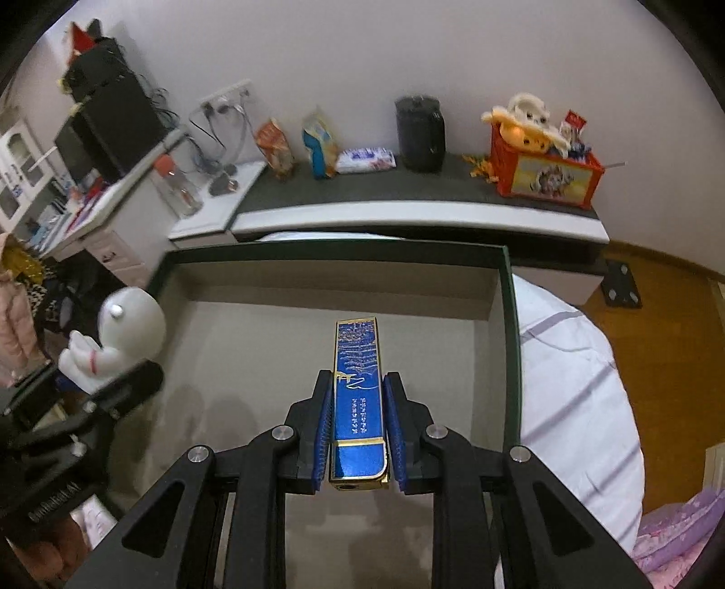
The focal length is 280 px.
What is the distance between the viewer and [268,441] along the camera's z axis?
72mm

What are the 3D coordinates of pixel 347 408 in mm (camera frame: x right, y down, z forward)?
(-4, 38, 102)

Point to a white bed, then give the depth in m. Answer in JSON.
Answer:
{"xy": [576, 385], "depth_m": 0.140}

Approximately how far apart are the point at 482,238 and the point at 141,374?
0.750 metres

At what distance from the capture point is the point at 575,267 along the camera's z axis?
661 millimetres

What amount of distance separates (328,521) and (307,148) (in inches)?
35.24

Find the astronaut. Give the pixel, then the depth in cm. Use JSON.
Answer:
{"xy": [123, 335], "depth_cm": 9.8}

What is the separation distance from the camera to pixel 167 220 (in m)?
0.834

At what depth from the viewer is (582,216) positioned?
59.0 centimetres

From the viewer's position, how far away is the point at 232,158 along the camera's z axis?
3.080 ft

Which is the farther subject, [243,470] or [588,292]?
[588,292]

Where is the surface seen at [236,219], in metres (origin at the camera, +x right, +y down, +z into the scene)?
(-0.402, -0.304, 0.838)

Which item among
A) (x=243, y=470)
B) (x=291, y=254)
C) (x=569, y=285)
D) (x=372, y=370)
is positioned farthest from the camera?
(x=569, y=285)

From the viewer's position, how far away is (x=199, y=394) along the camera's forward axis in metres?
0.191

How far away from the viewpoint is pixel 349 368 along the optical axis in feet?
0.377

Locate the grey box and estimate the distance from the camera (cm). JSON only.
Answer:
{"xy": [317, 290], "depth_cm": 20.9}

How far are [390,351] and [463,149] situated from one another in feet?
2.998

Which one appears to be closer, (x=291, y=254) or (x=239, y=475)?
(x=239, y=475)

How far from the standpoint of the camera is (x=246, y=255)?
197 mm

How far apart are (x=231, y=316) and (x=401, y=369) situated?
0.149m
